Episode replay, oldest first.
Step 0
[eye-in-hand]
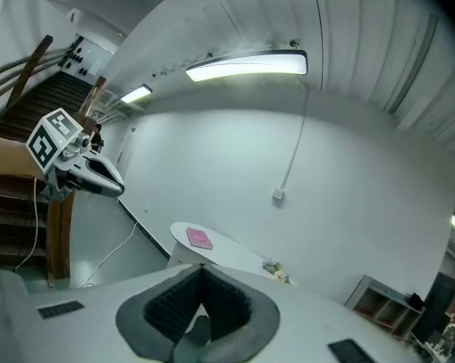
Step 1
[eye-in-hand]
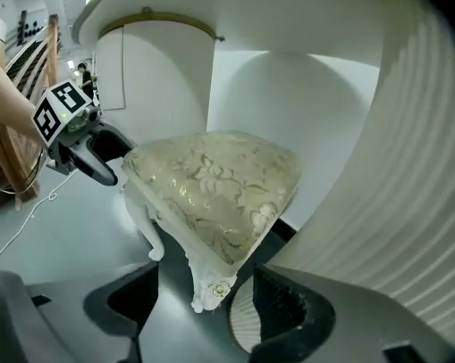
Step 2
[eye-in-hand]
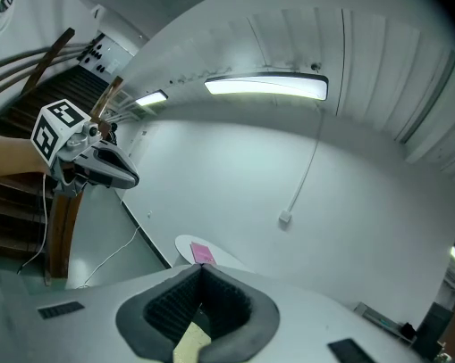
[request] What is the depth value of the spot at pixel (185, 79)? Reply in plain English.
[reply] Maybe 1.702 m.
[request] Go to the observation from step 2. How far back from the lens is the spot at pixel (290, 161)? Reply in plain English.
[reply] Its depth is about 1.304 m.
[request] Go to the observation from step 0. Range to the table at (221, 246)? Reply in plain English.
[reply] Maybe 0.988 m.
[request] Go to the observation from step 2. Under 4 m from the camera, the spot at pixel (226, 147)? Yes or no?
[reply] yes
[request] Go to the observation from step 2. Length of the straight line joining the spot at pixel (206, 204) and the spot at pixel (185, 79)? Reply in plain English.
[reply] My estimate is 1.811 m.
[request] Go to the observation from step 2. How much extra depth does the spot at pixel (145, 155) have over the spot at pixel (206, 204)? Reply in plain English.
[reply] It's 0.914 m deeper.
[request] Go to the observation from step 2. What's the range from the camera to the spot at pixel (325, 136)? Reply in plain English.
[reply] I'd say 1.243 m.
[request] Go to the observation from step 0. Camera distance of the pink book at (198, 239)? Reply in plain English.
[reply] The camera is 0.878 m from the pink book at (198, 239).
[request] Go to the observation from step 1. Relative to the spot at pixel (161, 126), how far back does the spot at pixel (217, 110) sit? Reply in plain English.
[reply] Estimated 0.320 m.
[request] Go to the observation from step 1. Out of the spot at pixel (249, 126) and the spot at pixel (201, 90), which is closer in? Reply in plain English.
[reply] Pretty sure it's the spot at pixel (201, 90).
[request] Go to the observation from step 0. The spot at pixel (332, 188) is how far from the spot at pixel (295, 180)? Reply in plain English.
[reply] 0.321 m
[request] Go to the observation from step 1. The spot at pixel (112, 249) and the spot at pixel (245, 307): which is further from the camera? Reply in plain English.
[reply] the spot at pixel (112, 249)
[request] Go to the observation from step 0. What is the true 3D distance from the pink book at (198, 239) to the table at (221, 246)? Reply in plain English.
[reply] It's about 0.216 m.
